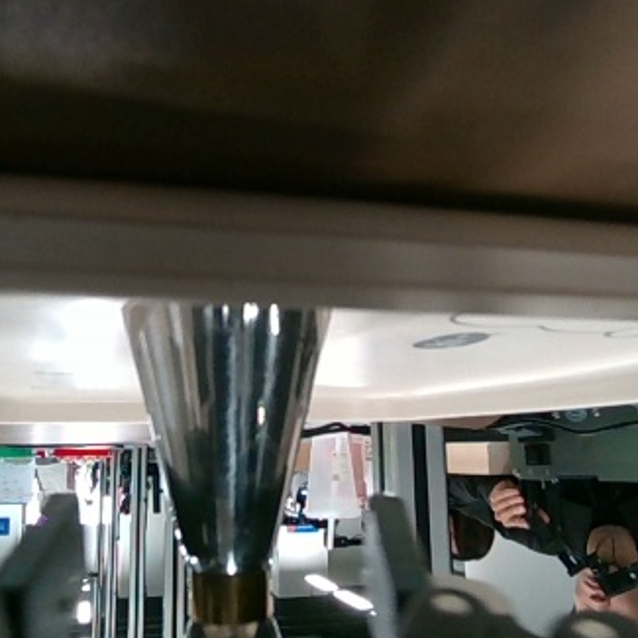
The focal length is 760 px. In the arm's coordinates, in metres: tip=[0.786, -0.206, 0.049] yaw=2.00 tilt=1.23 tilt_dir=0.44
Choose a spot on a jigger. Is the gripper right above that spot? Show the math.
Jigger: at (222, 368)
Where the gripper would land: (219, 346)
Offset right in the image ≈ 0.004 m
Offset up in the image ≈ 0.042 m, after correcting for the viewing angle (in raw pixels, the point is below the landing spot)
Image right, in the arm's axes = (cos(yaw), sin(yaw)) = (cos(2.00), sin(2.00)) = (-0.416, 0.909)
Image up, in the arm's axes = (-sin(yaw), cos(yaw)) = (-0.909, -0.416)
Move = offset right × image right + offset up × image up = 0.004 × (-0.416, 0.909) + 0.042 × (-0.909, -0.416) = (-0.040, -0.014) m
Goal = tip + move = (0.786, -0.206) + (-0.040, -0.014) = (0.746, -0.220) m
Length of the move = √((-0.040)² + (-0.014)²) = 0.042 m
Lined up (within 0.02 m)? 0.042 ≥ 0.02, so no
